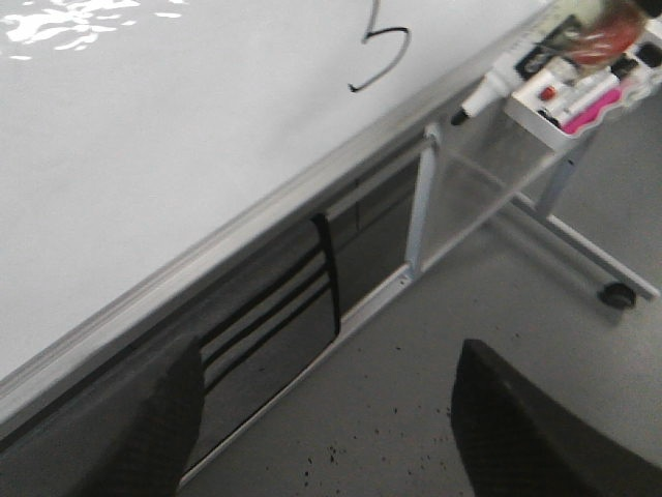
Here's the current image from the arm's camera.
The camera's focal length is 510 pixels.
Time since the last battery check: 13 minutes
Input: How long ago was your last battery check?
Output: 13 minutes ago
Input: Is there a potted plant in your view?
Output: No, there is no potted plant in view.
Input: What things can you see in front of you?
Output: whiteboard, markers, marker tray, metal stand, caster wheel, floor
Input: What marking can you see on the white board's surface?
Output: There is a curved black line drawn on it.
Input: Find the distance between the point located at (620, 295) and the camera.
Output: Roughly 110.7 cm
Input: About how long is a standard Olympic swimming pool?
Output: 50 metres
